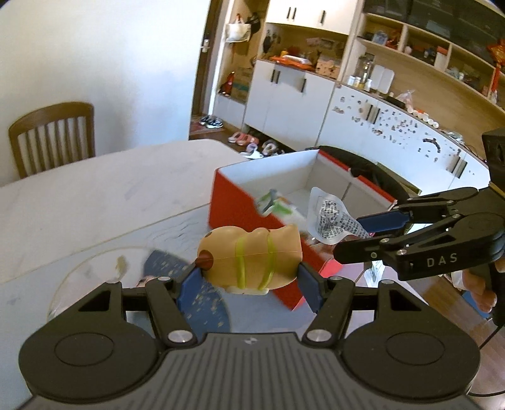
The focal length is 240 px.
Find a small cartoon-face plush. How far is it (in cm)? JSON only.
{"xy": [255, 262], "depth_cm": 13.2}
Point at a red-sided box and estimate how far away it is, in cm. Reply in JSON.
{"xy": [292, 174], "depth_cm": 49.3}
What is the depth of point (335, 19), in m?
1.448
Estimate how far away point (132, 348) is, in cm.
5.0
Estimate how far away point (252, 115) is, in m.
2.562
